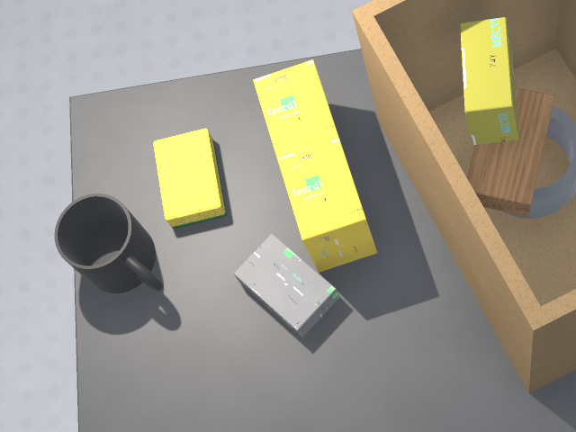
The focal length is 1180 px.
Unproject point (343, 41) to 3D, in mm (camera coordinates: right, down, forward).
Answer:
(100, -315, 2126)

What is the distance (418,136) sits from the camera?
930mm

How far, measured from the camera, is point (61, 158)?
214.4 centimetres

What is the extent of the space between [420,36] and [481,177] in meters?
0.132

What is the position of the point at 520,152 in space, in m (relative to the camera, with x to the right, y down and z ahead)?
(0.198, -0.054, 0.997)

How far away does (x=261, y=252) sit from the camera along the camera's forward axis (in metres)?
1.099

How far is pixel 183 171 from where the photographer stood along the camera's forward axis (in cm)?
114.2

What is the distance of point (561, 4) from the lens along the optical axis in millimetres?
1062

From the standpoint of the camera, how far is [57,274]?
206.5 cm

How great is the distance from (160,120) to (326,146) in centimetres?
22.3

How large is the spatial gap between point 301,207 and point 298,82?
123 millimetres

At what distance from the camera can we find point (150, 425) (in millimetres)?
1090

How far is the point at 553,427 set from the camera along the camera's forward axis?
1025 mm

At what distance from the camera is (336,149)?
1049 mm

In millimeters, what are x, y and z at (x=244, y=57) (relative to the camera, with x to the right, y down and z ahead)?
(-80, -290, 2151)

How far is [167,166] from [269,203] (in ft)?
0.347
